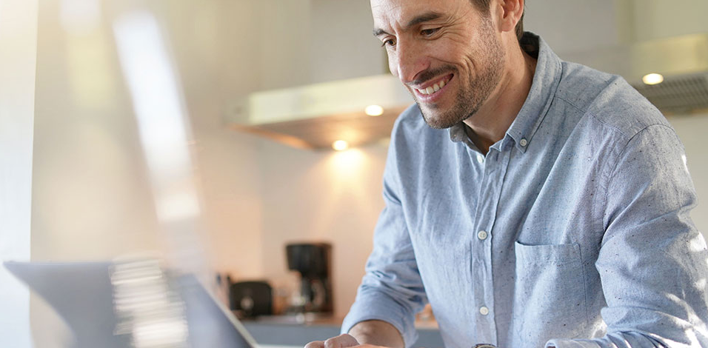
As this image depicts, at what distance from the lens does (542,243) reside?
952 millimetres

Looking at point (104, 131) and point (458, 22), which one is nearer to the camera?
point (458, 22)

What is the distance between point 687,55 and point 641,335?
64.8 inches

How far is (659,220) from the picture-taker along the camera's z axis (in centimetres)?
77

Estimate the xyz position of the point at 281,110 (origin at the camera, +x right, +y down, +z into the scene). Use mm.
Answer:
(-290, -254, 2795)

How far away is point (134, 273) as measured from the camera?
963 millimetres

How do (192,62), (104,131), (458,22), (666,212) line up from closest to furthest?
(666,212), (458,22), (104,131), (192,62)

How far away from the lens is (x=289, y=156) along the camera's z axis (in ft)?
11.5

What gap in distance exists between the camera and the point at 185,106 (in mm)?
3059

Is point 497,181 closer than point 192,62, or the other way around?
point 497,181

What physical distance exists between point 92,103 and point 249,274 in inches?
85.3

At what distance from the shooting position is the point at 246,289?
123 inches

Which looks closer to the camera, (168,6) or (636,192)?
(636,192)

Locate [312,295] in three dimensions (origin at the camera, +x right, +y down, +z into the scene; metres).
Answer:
(-0.19, 0.54, 3.15)

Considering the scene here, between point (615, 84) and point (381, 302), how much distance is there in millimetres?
470

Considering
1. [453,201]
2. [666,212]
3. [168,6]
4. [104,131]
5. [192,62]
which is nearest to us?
[666,212]

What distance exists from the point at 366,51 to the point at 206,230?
1110mm

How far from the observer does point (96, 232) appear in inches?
52.9

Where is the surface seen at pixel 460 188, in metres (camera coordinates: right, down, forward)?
(0.16, 0.02, 1.07)

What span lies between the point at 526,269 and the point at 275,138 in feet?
7.95

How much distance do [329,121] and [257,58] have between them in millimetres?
898

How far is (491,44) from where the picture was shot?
961 mm

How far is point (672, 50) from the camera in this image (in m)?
2.15
